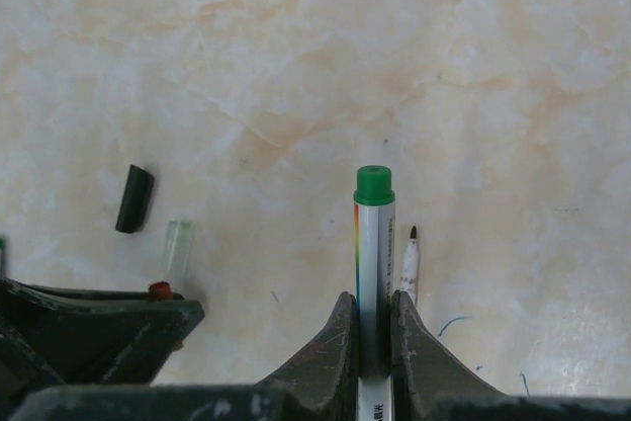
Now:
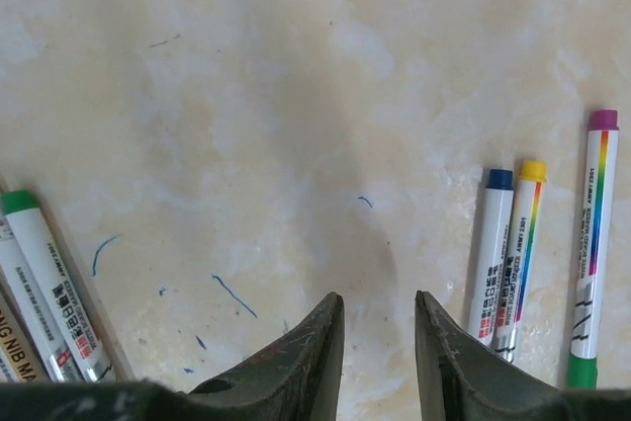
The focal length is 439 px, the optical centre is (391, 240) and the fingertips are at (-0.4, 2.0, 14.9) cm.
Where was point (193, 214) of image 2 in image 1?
[528, 325]
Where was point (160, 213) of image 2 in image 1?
[505, 315]
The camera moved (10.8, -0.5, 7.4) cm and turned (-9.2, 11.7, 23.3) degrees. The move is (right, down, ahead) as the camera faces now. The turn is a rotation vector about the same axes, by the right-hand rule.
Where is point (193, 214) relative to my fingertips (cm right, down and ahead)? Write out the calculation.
In image 1: (528, 325)
Lens distortion: small
Corrected for the turn = (528, 325) rotated by (9.2, -11.7, -23.3) degrees = (443, 213)
Shift in x = 443 - 193 = 250 px
Pixels from centre = 443 - 391 = 52 px
Depth = (focal length × move right - pixels from centre × move ahead) / shift = (439 × 10.8 - 52 × 7.4) / 250 = (4741.2 - 384.8) / 250 = 4356.4 / 250 = 17.4 cm
Right of the camera = (x - centre x) × depth / focal length = (193 - 391) × 17.4 / 439 = -7.8 cm
Down from the camera = (y - centre y) × depth / focal length = (214 - 240) × 17.4 / 439 = -1.0 cm
From the fingertips = (right, down, depth) - fingertips = (-7.8, -1.0, 17.4) - (-0.4, 2.0, 14.9) = (-7.4, -3.0, 2.5) cm
Between the fingers? no
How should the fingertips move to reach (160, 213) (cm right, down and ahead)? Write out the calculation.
In image 1: (505, 315)
Lens distortion: small
Corrected for the turn = (505, 315) rotated by (9.2, -11.7, -23.3) degrees = (420, 213)
Shift in x = 420 - 160 = 260 px
Pixels from centre = 420 - 391 = 29 px
Depth = (focal length × move right - pixels from centre × move ahead) / shift = (439 × 10.8 - 29 × 7.4) / 260 = (4741.2 - 214.6) / 260 = 4526.6 / 260 = 17.4 cm
Right of the camera = (x - centre x) × depth / focal length = (160 - 391) × 17.4 / 439 = -9.2 cm
Down from the camera = (y - centre y) × depth / focal length = (213 - 240) × 17.4 / 439 = -1.1 cm
From the fingertips = (right, down, depth) - fingertips = (-9.2, -1.1, 17.4) - (-0.4, 2.0, 14.9) = (-8.8, -3.1, 2.5) cm
Between the fingers? no
